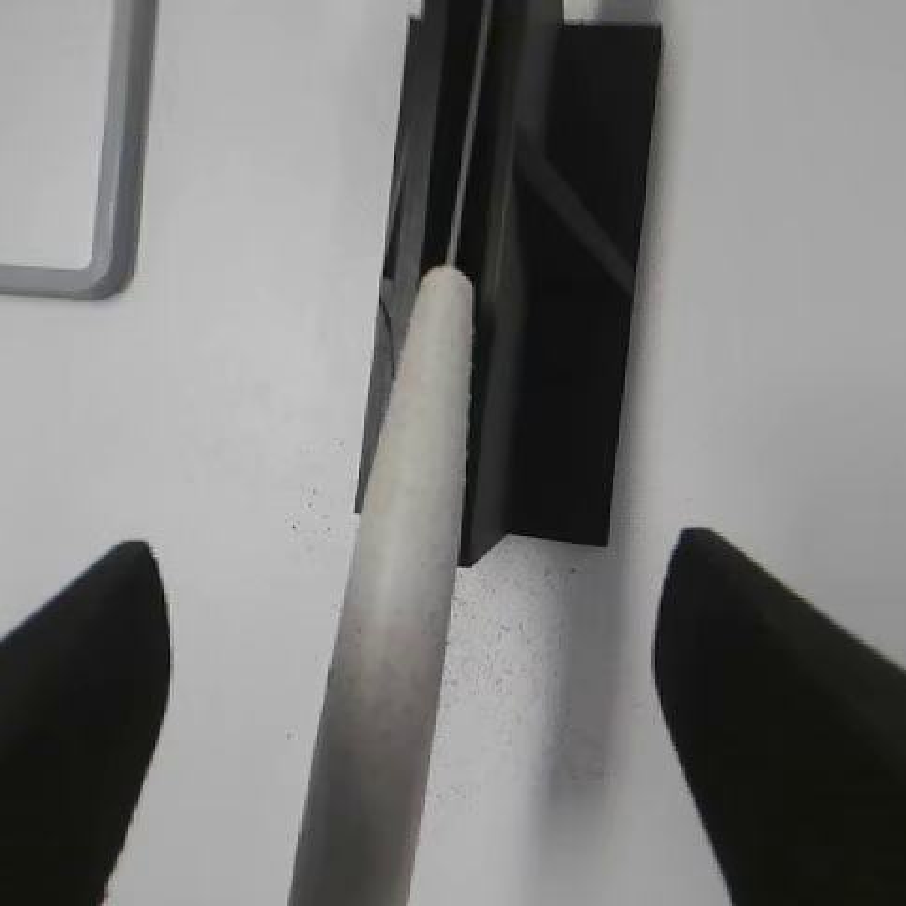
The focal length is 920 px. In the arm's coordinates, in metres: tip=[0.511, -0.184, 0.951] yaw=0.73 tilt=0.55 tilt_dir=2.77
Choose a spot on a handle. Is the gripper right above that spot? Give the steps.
Handle: at (393, 625)
Going straight down, the gripper lands at: (460, 585)
Offset right in the image ~ -0.010 m
Offset up in the image ~ -0.006 m
Image right, in the arm's axes = (cos(yaw), sin(yaw)) = (cos(0.73), sin(0.73)) = (0.745, 0.667)
Image up, in the arm's axes = (-sin(yaw), cos(yaw)) = (-0.667, 0.745)
Move = offset right * image right + offset up * image up = -0.010 * (0.745, 0.667) + (-0.006) * (-0.667, 0.745) = (-0.003, -0.011) m
Target = tip + move = (0.511, -0.184) + (-0.003, -0.011) = (0.508, -0.195) m
Length of the move = sqrt((-0.003)**2 + (-0.011)**2) = 0.011 m
Lined up (within 0.02 m)? 0.011 < 0.02, so yes
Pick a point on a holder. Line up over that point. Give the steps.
Holder: at (553, 284)
Going straight down, the gripper lands at: (460, 585)
Offset right in the image ~ 0.004 m
Offset up in the image ~ 0.073 m
Image right, in the arm's axes = (cos(yaw), sin(yaw)) = (cos(0.73), sin(0.73)) = (0.745, 0.667)
Image up, in the arm's axes = (-sin(yaw), cos(yaw)) = (-0.667, 0.745)
Move = offset right * image right + offset up * image up = 0.004 * (0.745, 0.667) + 0.073 * (-0.667, 0.745) = (-0.046, 0.057) m
Target = tip + move = (0.511, -0.184) + (-0.046, 0.057) = (0.465, -0.127) m
Length of the move = sqrt((-0.046)**2 + 0.057**2) = 0.073 m
Lined up before moving (within 0.02 m)? 0.073 >= 0.02, so no
